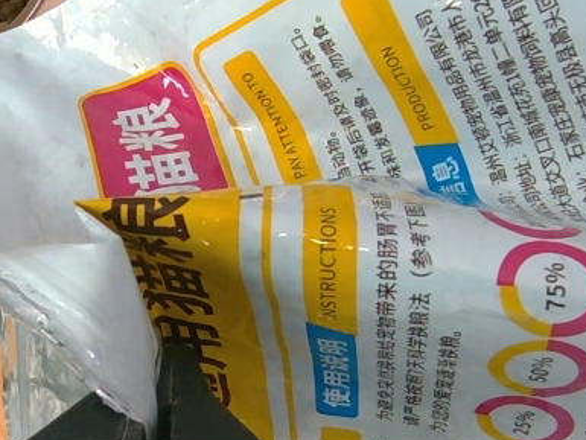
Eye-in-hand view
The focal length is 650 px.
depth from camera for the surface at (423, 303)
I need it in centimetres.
12.7 centimetres.

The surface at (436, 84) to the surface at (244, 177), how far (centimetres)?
4.5 centimetres.

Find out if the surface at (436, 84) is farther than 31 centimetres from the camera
No.

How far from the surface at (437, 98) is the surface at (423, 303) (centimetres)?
4.4 centimetres.

